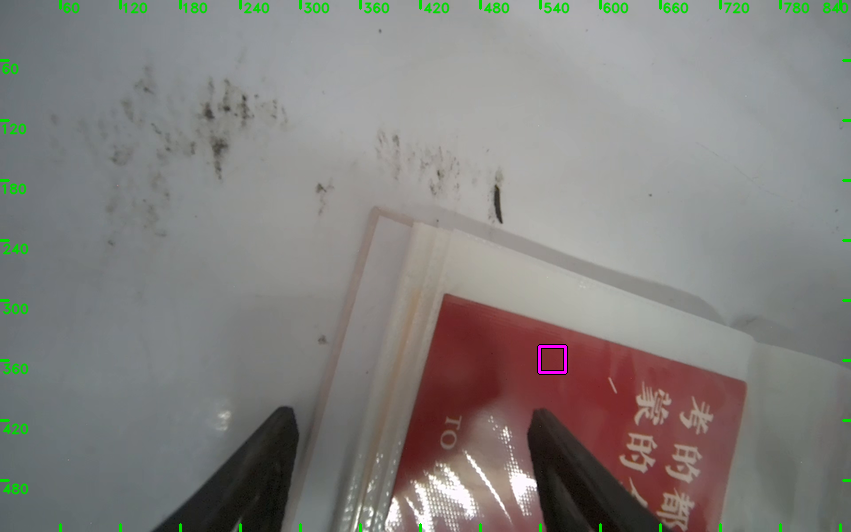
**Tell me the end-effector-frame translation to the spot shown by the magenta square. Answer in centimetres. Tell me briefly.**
Head 5.0 cm to the right, 0.4 cm up and 2.4 cm forward.

